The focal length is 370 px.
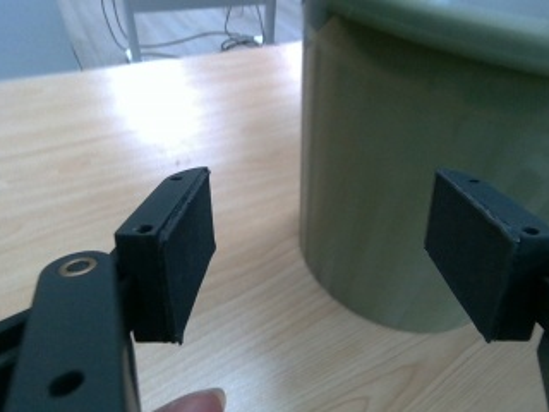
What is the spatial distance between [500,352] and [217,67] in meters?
0.476

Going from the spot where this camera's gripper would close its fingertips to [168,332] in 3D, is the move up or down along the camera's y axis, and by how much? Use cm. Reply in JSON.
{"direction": "down", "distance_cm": 3.2}

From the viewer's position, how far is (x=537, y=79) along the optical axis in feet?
0.384

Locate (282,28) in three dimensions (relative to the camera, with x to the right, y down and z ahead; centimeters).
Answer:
(5.4, -118.0, 247.0)

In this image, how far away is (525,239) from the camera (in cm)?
6.9

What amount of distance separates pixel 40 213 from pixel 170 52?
77.62 inches

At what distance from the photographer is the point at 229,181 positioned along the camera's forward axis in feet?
1.157

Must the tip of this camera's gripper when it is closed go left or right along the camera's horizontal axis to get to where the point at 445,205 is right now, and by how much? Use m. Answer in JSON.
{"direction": "right", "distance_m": 0.034}

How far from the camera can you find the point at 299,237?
0.299 metres

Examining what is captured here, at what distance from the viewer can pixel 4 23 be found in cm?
143.8

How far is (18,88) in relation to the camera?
1.484ft

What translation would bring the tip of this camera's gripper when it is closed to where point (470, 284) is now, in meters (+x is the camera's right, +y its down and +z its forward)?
(0.035, 0.023, -0.022)

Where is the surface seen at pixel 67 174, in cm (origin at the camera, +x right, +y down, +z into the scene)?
(-18.5, -2.9, 34.7)

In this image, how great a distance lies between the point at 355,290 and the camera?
24.1 cm

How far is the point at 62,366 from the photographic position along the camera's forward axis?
0.054m

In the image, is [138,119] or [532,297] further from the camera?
[138,119]

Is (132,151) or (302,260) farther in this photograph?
(132,151)

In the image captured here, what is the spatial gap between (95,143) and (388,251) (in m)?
0.315

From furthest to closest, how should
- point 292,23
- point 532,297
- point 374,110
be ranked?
point 292,23, point 374,110, point 532,297

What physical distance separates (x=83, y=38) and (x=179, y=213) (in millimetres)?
2416

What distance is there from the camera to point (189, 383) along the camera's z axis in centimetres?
22.0

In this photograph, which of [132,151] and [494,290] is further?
[132,151]

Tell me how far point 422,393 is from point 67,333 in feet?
0.728

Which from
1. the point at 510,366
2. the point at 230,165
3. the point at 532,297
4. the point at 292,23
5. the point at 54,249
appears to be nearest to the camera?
the point at 532,297

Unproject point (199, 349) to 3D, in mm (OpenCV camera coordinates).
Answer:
(-46, 89, 234)

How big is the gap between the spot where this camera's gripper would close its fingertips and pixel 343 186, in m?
0.092

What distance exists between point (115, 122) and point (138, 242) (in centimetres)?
38.0
